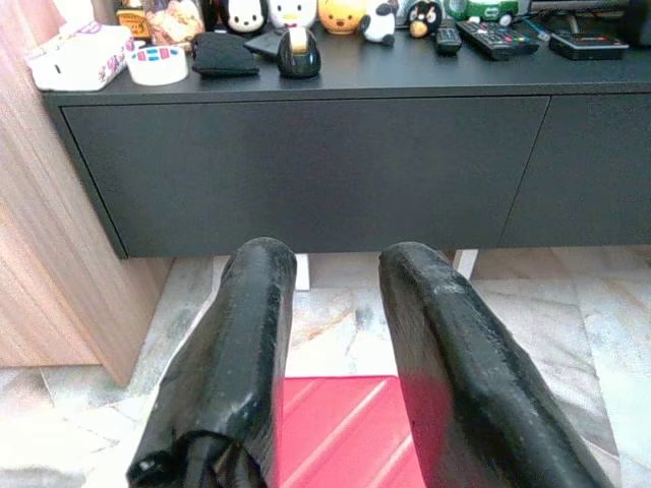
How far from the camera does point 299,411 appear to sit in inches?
14.23

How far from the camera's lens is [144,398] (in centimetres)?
83.9

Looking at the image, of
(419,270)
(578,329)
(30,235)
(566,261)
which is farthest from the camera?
(566,261)

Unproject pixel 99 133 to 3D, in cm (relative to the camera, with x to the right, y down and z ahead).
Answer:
(-35.8, -16.3, 65.2)

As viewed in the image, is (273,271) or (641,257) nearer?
(273,271)

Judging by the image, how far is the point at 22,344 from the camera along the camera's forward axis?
0.75 meters

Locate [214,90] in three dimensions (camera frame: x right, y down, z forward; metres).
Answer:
(-0.166, -0.221, 0.624)

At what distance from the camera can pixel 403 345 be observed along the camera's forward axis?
8.8cm

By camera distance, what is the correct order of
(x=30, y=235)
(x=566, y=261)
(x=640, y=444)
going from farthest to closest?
(x=566, y=261), (x=640, y=444), (x=30, y=235)

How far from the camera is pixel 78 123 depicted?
2.100 feet

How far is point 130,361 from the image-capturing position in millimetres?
870

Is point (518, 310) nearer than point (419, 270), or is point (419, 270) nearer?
point (419, 270)

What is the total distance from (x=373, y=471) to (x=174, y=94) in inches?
22.34

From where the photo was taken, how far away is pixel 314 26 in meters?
0.87

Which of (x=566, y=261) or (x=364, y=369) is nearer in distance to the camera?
(x=364, y=369)

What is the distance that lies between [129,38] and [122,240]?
371 mm

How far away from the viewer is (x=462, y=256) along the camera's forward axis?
37.80 inches

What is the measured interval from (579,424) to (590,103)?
59.7 cm

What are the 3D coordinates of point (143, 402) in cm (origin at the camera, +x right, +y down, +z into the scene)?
(-36.6, 34.2, 83.2)

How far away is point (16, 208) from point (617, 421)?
1098 mm

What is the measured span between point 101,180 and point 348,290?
615mm

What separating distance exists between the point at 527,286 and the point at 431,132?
58.3cm

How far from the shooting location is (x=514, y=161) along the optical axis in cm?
70.4
